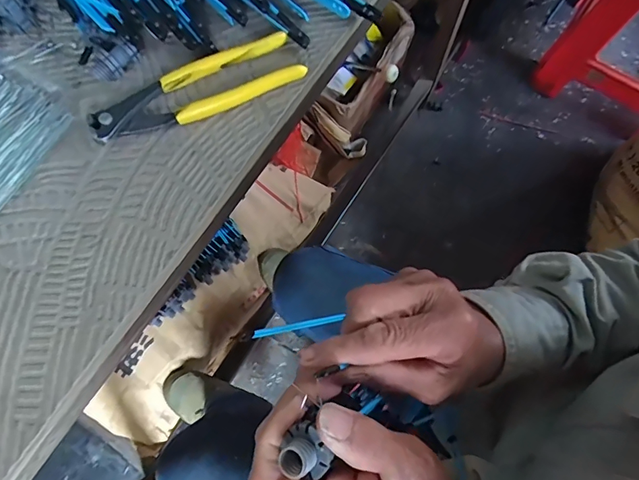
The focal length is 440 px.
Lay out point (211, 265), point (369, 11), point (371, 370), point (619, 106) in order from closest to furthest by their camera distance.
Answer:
point (371, 370)
point (369, 11)
point (211, 265)
point (619, 106)

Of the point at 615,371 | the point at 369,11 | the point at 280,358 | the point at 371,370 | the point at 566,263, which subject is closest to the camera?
the point at 371,370

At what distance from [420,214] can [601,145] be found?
513 millimetres

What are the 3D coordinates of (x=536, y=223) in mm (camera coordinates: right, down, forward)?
(531, -40, 1073)

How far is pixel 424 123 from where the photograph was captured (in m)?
1.15

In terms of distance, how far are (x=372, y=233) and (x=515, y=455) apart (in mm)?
779

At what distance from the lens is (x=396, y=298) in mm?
230

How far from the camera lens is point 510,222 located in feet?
3.59

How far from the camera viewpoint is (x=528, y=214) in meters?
1.09

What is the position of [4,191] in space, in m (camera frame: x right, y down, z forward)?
(-0.232, -0.036, 0.323)

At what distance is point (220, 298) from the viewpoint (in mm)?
871

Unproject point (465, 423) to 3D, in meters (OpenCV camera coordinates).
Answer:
(0.125, 0.157, 0.374)

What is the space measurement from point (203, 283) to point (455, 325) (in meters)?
0.69

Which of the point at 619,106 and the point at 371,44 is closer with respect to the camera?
the point at 371,44

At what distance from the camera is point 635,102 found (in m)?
1.04

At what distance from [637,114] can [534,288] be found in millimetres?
1058

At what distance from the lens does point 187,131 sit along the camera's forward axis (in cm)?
33.7

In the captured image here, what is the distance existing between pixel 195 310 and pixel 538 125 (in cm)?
97.3

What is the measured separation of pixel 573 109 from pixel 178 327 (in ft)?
3.70

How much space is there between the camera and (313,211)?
96.0 centimetres

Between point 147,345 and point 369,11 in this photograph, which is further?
point 147,345

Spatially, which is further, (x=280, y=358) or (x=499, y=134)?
(x=499, y=134)

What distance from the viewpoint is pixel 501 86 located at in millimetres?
1190
